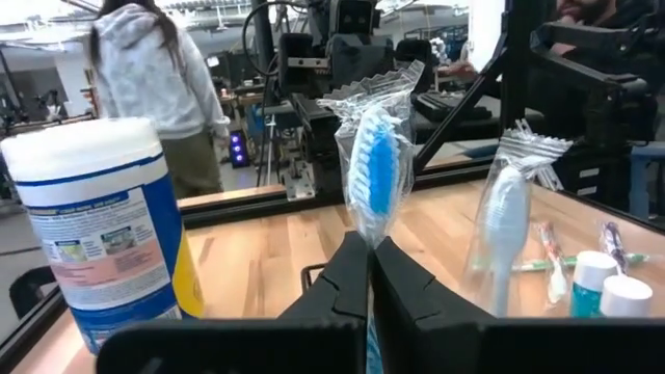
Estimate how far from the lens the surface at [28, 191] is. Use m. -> 0.243 meters.
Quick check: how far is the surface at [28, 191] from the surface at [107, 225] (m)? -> 0.056 meters.
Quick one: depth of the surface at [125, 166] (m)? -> 0.263 meters.
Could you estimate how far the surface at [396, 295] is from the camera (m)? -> 0.070 meters.
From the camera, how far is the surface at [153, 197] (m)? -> 0.286 meters.
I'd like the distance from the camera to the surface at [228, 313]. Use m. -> 0.373 meters.
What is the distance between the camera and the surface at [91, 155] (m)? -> 0.247 meters.
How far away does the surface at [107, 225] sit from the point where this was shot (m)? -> 0.261 meters.
